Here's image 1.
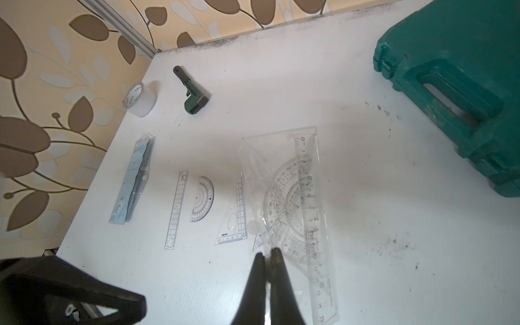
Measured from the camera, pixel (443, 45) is 22.6 cm away.
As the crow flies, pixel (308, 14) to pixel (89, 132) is 77.2 cm.
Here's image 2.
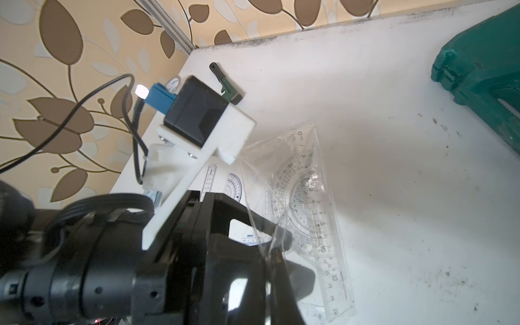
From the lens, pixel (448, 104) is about 25.8 cm away.
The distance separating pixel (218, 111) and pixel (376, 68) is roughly 34.0 cm.
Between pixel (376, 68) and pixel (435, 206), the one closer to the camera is pixel (435, 206).
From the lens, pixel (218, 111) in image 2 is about 12.0 cm away.
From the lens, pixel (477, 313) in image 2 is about 18.2 cm away.
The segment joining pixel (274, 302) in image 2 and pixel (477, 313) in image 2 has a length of 25.8 cm.
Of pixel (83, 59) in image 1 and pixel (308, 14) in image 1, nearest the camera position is pixel (308, 14) in image 1.
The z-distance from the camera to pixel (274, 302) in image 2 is 6.6 cm.
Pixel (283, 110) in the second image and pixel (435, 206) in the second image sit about 28.7 cm from each other.
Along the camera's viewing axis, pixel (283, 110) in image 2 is 39.7 cm out.
